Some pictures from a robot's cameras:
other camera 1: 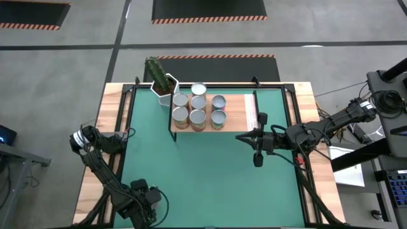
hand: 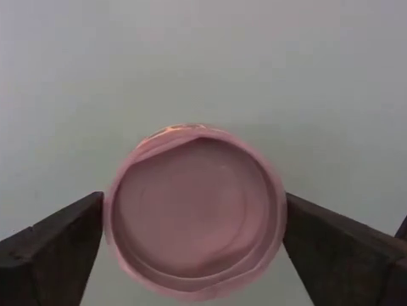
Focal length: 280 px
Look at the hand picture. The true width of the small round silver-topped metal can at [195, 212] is 6.8 centimetres.
